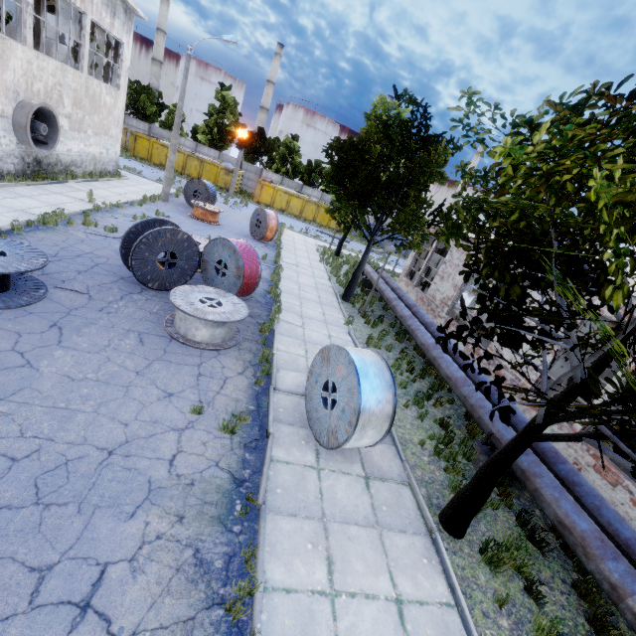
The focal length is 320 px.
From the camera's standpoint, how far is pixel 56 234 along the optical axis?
11.1m

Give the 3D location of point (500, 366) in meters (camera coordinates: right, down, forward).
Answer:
(2.51, 0.66, 4.38)

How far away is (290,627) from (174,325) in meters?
6.83

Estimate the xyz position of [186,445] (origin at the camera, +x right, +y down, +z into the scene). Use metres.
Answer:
(-2.28, 2.21, 5.51)

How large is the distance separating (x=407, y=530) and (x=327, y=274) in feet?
50.7

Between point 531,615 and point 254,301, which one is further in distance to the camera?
point 254,301

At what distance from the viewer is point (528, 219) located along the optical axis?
4.08 m

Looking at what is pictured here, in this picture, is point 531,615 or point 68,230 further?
point 68,230

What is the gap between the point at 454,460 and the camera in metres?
7.26

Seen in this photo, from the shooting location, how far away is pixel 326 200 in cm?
4556

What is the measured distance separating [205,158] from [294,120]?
39342 mm

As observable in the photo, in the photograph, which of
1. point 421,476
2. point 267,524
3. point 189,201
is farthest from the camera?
point 189,201

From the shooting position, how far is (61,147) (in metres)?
17.0

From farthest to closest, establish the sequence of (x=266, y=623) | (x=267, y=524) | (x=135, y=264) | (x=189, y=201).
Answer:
(x=189, y=201), (x=135, y=264), (x=267, y=524), (x=266, y=623)

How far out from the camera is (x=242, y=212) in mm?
29047

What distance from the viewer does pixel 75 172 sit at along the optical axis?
1850cm

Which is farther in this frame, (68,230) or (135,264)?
(68,230)

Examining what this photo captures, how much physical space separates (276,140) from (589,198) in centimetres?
5035

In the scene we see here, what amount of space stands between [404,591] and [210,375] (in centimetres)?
537

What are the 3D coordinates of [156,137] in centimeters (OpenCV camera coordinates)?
(-1955, -2184, 3850)

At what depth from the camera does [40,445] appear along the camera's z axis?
465cm

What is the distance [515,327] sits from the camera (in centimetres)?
472

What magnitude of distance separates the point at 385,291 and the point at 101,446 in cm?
1335
